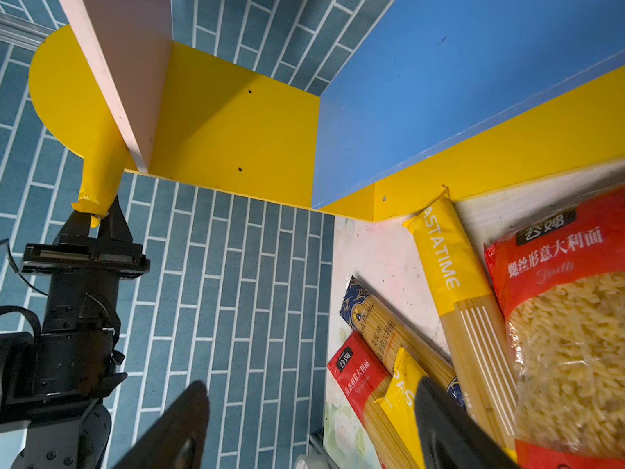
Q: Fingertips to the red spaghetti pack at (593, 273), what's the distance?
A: 23.7 cm.
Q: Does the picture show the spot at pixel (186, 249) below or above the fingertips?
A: Above.
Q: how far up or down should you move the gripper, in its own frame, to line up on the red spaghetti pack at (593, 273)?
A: Down by 2.7 cm.
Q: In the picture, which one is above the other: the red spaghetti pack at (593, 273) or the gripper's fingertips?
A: The red spaghetti pack at (593, 273).
